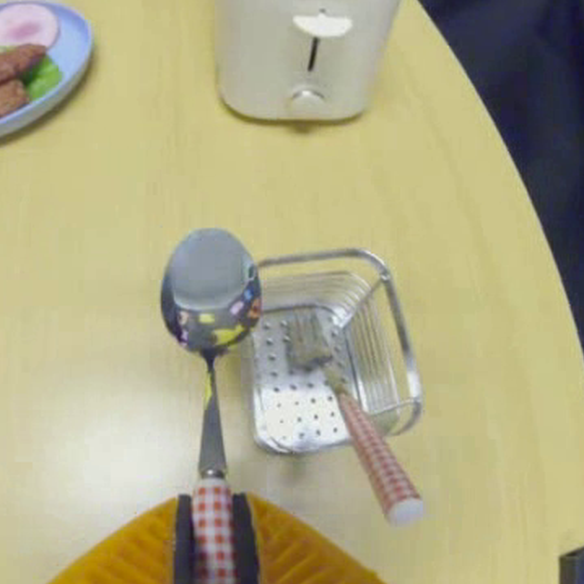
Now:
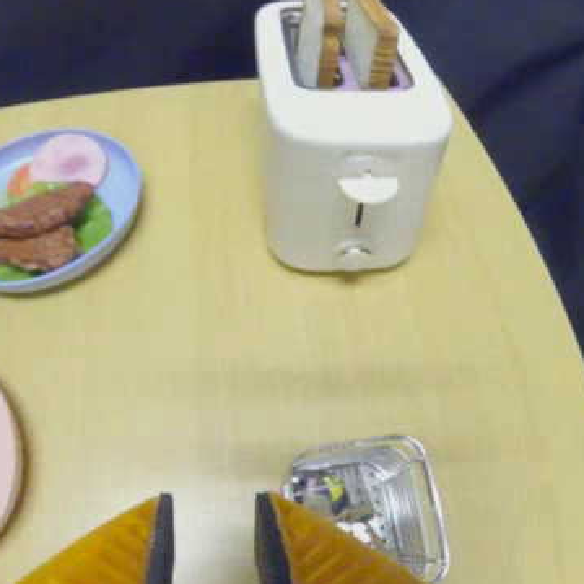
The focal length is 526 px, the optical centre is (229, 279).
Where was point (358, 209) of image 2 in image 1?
[312, 48]
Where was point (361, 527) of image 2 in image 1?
[320, 376]
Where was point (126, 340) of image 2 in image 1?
[71, 187]
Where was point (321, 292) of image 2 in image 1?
[273, 140]
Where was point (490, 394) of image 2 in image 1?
[448, 247]
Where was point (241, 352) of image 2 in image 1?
[190, 195]
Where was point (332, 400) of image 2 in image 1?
[285, 243]
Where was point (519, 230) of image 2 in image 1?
[473, 104]
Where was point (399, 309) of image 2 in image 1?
[352, 162]
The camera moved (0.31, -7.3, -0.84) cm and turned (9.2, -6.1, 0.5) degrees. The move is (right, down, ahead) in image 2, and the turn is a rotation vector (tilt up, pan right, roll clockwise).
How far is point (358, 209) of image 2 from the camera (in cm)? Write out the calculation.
Same point in image 1: (312, 48)
Lens distortion: too large to triangulate
Estimated depth ≈ 35.7 cm
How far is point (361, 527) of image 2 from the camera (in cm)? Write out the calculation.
Same point in image 1: (320, 376)
Lens distortion: too large to triangulate
Estimated depth ≈ 30.1 cm
